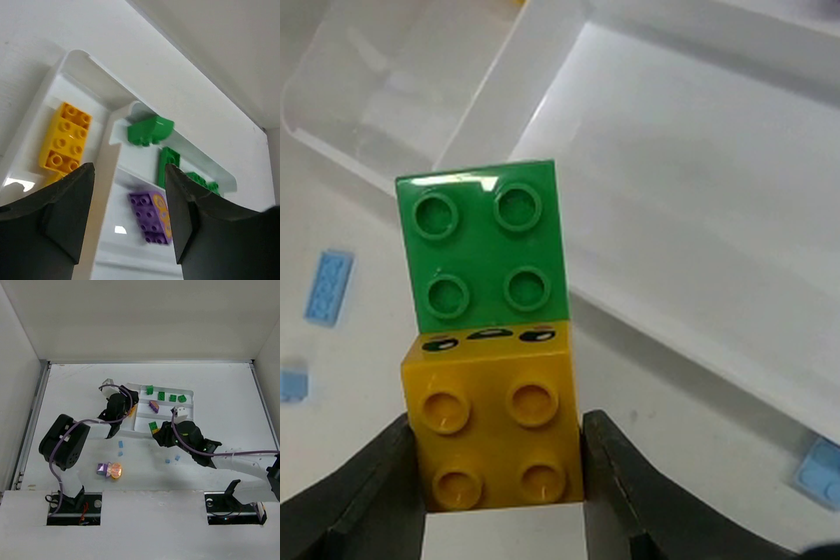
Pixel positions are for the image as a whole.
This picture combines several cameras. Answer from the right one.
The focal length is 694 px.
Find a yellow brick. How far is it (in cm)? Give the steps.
Position in the image: (492, 429)
Edge pixels: (484, 329), (500, 505)
Size in the image = sqrt((500 - 484)^2 + (505 - 329)^2) = 177 px
Real size: about 3.4 cm
Depth = focal length * real size / size in the image = 694 * 3.4 / 177 = 13.3 cm
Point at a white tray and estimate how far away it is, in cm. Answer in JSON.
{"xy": [753, 176], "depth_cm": 23.3}
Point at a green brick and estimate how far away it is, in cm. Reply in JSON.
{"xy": [484, 246], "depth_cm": 13.6}
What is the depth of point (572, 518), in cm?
24.2
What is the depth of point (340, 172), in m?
0.317
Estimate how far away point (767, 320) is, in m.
0.224
